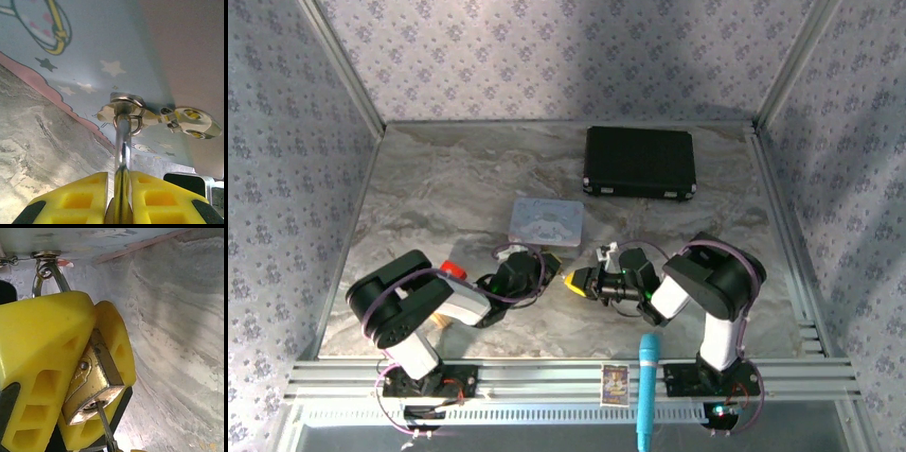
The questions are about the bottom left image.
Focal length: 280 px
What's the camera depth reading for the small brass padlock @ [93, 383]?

Measured from the camera, the small brass padlock @ [93, 383] is 91 mm away.

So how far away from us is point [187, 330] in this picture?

The depth of point [187, 330] is 103 mm.

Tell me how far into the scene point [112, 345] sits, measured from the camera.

The camera is separated from point [112, 345] by 103 mm.

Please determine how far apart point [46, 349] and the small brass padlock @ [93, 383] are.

The straight-line distance between point [46, 349] and the small brass padlock @ [93, 383] is 19 mm.

